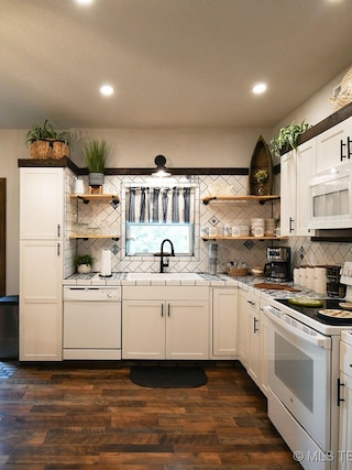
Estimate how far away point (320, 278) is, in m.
2.51
